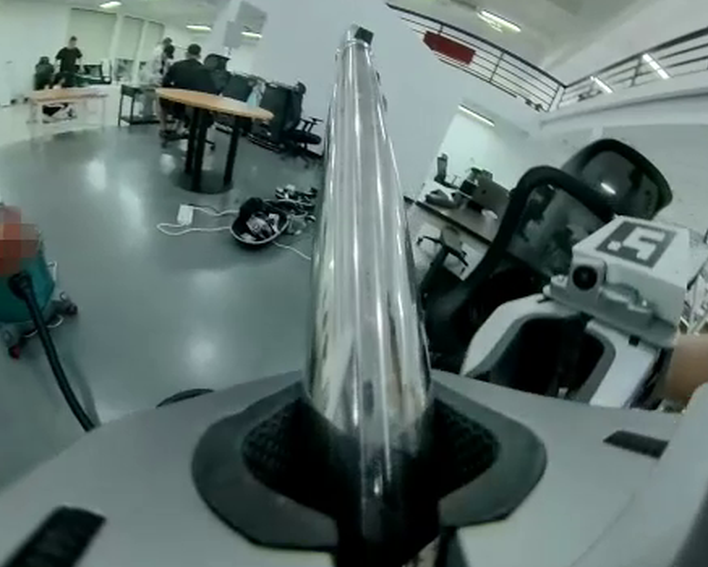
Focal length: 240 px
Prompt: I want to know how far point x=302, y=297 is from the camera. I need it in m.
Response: Maybe 1.443 metres.

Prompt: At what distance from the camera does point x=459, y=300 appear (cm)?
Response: About 76.7 centimetres from the camera.

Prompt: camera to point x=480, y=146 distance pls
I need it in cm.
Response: Depth: 531.3 centimetres.

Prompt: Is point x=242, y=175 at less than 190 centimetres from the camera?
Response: No

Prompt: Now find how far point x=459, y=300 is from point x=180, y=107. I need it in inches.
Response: The distance is about 142.0 inches.

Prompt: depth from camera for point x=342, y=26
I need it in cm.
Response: Point x=342, y=26 sits about 279.5 centimetres away.

